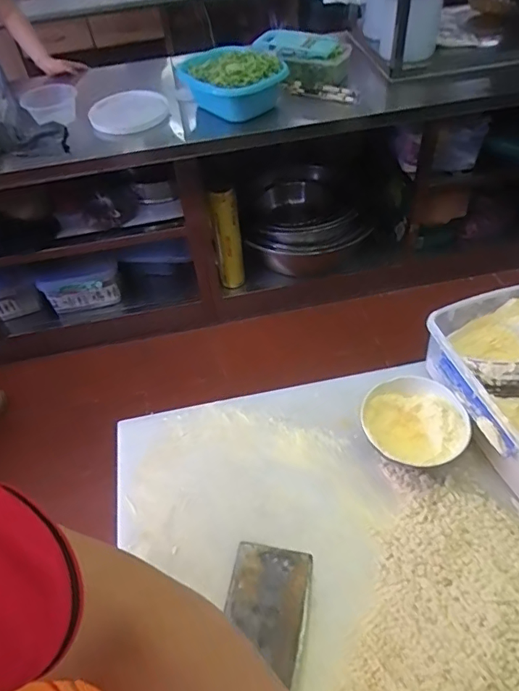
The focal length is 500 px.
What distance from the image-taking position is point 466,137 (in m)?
1.713

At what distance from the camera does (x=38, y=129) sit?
148.5cm

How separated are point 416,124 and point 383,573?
130.8 cm

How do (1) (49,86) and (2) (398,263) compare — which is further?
(2) (398,263)

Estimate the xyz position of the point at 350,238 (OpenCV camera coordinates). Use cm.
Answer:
(33.5, -39.4, 185.5)

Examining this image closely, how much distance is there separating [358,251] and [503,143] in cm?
58.7

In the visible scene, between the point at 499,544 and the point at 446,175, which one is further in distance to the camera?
the point at 446,175

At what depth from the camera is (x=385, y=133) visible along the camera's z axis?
1746 millimetres

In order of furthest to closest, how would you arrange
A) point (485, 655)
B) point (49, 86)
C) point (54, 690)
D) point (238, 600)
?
point (49, 86), point (238, 600), point (485, 655), point (54, 690)

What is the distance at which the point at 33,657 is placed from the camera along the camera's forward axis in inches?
9.23

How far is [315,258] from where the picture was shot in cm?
188.2

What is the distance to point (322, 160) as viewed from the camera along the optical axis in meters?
1.925

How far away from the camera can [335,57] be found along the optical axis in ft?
5.150

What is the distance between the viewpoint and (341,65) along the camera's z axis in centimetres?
156.2

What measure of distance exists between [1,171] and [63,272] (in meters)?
0.429

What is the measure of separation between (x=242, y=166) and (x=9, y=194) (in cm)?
69.9

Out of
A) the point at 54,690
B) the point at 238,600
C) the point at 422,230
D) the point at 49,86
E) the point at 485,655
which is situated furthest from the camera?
the point at 422,230

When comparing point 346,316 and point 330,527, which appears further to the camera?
point 346,316

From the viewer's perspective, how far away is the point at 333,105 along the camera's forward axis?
1.520 meters

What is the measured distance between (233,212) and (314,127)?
39.2 centimetres

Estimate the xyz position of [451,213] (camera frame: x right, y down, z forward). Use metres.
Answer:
(0.717, -0.494, 1.879)

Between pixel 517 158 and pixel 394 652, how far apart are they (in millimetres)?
1672

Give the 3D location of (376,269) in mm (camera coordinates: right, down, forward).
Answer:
(464, -303, 1995)
